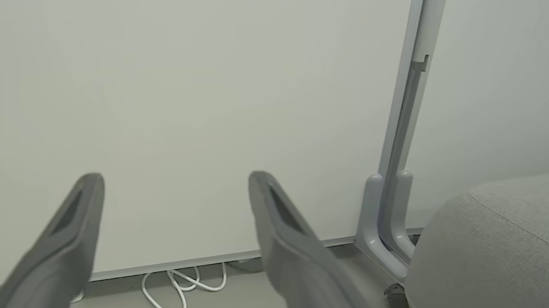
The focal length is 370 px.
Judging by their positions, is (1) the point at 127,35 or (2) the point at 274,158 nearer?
(1) the point at 127,35

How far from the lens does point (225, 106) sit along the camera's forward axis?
700 mm

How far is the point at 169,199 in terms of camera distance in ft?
2.374

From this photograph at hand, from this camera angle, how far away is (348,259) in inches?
38.66

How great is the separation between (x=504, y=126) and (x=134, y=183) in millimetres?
871

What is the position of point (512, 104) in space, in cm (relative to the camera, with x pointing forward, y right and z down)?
(98.1, 54.1, -11.5)

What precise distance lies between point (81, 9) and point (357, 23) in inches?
19.66

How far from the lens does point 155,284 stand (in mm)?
818

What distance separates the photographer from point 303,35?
2.337ft

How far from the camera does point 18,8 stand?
50.0cm

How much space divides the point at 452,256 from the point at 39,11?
0.738 m

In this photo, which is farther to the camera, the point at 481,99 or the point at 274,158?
the point at 481,99

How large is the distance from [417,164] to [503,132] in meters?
0.236

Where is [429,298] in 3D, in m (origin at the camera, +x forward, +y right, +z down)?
(0.658, 0.245, 0.234)

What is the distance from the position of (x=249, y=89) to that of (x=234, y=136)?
9.5cm

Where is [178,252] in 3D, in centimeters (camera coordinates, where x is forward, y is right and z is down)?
(77.9, -20.4, 21.3)

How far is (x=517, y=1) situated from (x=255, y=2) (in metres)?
0.572

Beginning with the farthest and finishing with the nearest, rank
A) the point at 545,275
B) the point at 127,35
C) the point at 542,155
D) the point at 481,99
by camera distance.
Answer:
the point at 542,155 > the point at 481,99 > the point at 127,35 > the point at 545,275

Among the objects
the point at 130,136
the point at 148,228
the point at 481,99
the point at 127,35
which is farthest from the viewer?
the point at 481,99

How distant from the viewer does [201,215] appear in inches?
30.25

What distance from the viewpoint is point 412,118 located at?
0.887 metres

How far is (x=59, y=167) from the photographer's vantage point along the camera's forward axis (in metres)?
0.610

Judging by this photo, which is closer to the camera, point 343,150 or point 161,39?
point 161,39
